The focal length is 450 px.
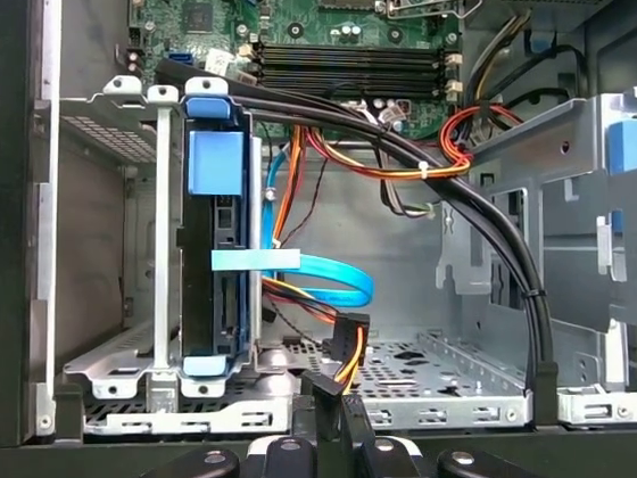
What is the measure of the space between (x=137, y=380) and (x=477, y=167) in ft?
0.828

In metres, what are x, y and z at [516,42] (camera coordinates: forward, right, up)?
(0.354, 0.155, 0.154)

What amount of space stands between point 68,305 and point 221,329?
91 millimetres

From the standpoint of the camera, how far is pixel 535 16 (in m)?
0.337

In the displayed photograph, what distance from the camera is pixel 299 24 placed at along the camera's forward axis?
330 mm

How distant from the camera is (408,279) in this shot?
1.159 ft

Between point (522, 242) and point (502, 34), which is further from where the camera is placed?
point (502, 34)

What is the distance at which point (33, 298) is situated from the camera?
0.164 m

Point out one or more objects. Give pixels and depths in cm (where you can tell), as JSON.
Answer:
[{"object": "smooth blue ribbon cable", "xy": [331, 268]}, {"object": "disk", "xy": [198, 288], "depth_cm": 18.6}]

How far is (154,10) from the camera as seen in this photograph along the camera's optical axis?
1.046 ft

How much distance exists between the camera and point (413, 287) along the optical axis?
35.3cm

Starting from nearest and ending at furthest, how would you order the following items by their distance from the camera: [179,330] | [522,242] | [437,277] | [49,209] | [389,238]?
[49,209]
[179,330]
[522,242]
[437,277]
[389,238]

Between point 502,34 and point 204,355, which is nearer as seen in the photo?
point 204,355

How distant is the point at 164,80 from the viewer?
0.887 ft

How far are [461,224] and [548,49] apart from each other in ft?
0.505

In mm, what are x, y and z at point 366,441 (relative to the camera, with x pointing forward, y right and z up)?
(120, 13, -54)

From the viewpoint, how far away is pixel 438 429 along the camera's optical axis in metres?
0.178

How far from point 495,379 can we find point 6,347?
212mm
